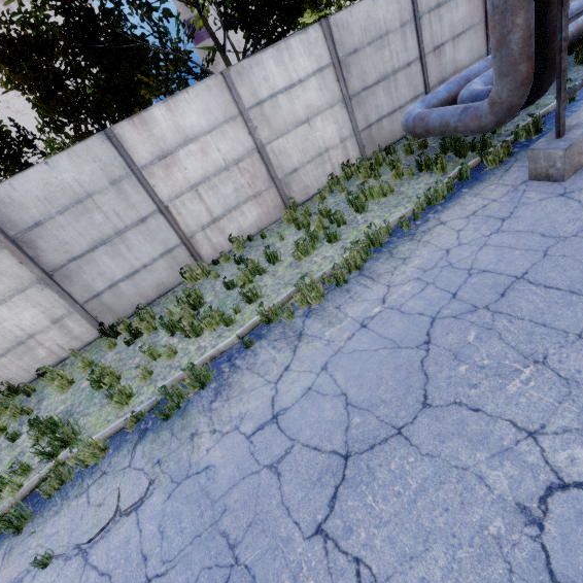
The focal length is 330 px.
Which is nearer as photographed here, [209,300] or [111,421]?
[111,421]

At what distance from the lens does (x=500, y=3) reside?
4.69 m

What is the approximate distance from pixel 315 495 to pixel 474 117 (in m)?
6.80

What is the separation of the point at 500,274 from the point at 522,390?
1822 mm

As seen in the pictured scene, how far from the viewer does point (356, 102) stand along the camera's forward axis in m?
9.17

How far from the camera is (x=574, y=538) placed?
7.51 ft

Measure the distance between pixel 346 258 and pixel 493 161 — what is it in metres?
3.85

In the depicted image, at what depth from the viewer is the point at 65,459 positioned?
5260mm

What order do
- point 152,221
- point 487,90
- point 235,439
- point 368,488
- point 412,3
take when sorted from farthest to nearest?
1. point 412,3
2. point 152,221
3. point 487,90
4. point 235,439
5. point 368,488

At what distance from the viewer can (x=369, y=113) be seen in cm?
948

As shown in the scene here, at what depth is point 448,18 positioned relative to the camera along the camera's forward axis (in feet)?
31.1

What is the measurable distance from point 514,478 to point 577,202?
4.36 meters

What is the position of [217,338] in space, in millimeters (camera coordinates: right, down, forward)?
(-1345, 855, 6130)

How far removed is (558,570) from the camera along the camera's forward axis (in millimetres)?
2213

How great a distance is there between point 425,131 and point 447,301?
15.3 feet

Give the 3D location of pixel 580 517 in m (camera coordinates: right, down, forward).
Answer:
(2.10, 1.64, 2.35)

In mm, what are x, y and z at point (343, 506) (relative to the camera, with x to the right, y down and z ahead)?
(492, 2004, 3095)

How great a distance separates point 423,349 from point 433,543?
1.97 m

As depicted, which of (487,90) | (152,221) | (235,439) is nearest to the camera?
(235,439)

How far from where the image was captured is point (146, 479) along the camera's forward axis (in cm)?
429

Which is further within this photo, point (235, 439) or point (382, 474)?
point (235, 439)

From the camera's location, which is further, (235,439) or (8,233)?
(8,233)

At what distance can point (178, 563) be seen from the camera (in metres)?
3.36
